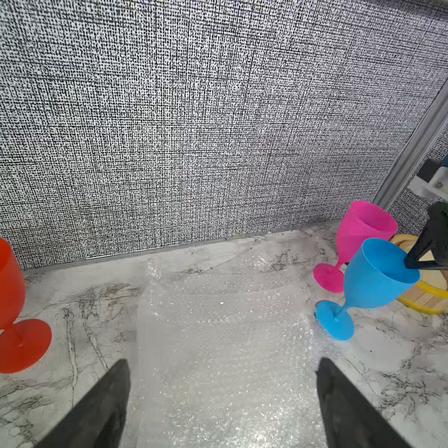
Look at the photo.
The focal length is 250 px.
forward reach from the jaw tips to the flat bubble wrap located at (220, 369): 18.5 centimeters.
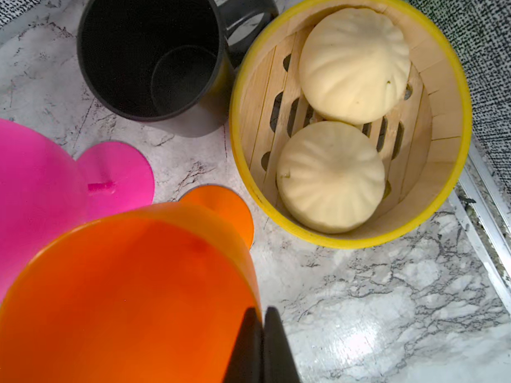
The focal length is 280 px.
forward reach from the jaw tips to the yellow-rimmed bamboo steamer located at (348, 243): 8.4 centimeters.
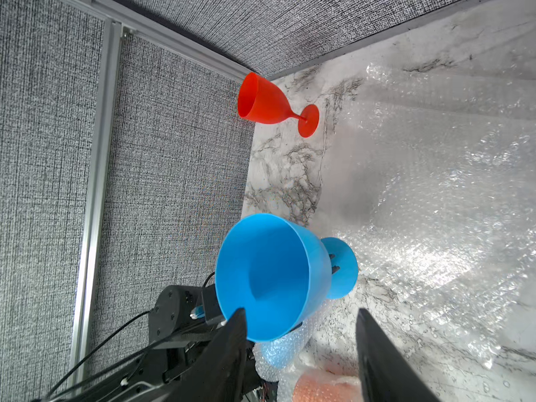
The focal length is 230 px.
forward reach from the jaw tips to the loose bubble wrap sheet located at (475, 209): 19.1 centimeters.
